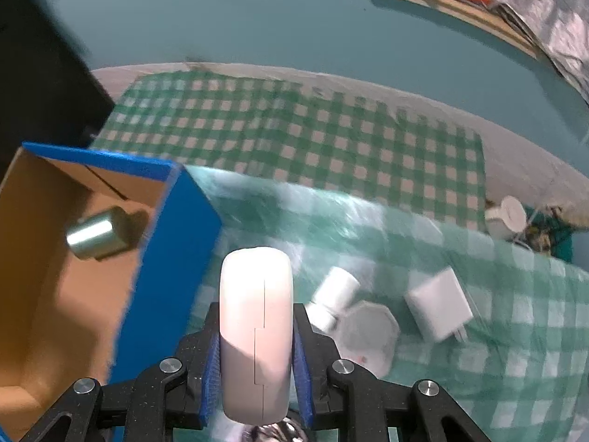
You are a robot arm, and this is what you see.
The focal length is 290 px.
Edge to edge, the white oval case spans 24 mm.
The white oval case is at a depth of 89 mm.
